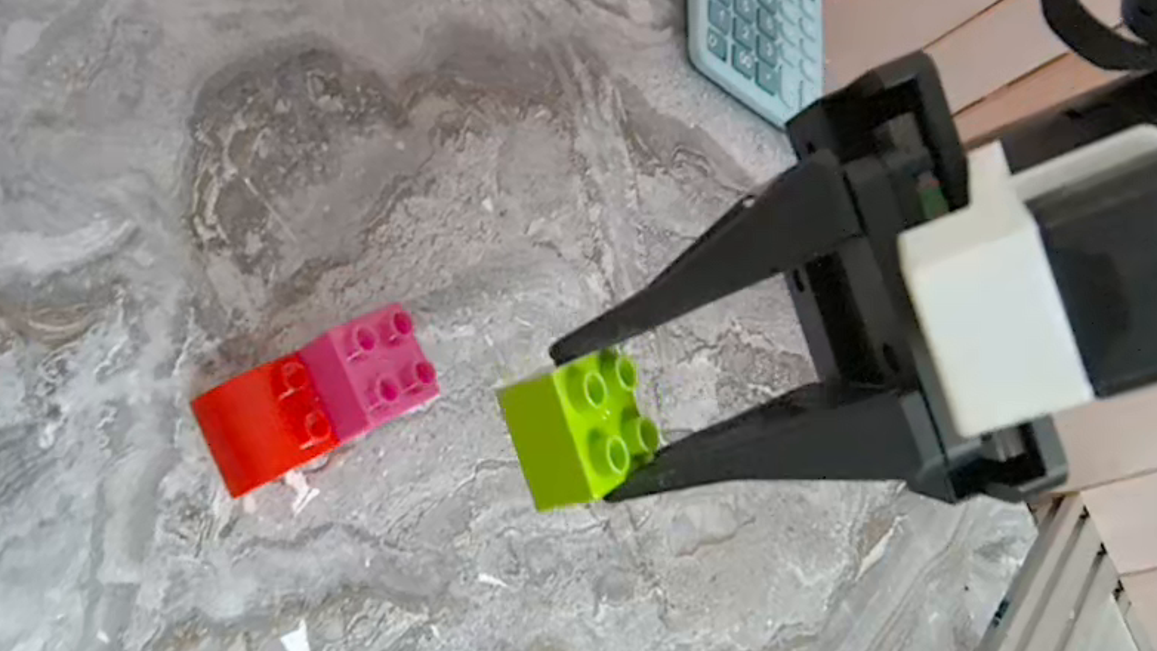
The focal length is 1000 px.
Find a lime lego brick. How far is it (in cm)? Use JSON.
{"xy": [579, 431], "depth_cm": 24.7}
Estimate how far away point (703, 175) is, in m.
0.531
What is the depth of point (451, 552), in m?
0.356
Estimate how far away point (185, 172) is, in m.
0.331
